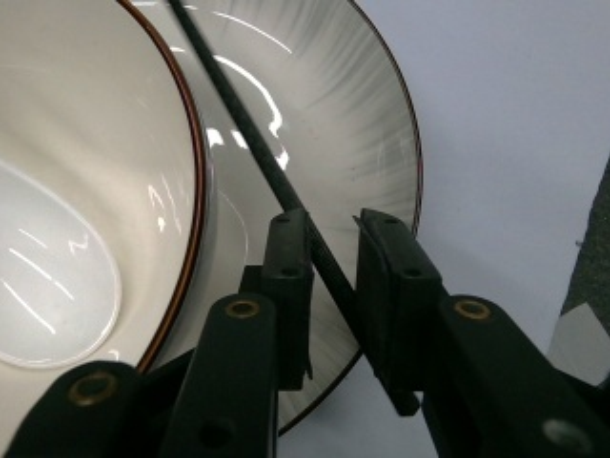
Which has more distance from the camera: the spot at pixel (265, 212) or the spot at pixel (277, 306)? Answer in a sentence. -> The spot at pixel (265, 212) is the farther one.
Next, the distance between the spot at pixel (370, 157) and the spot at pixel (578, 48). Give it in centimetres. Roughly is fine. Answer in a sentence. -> My estimate is 11 cm.
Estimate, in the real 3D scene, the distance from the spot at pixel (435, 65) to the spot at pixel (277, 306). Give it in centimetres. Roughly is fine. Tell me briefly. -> approx 13 cm
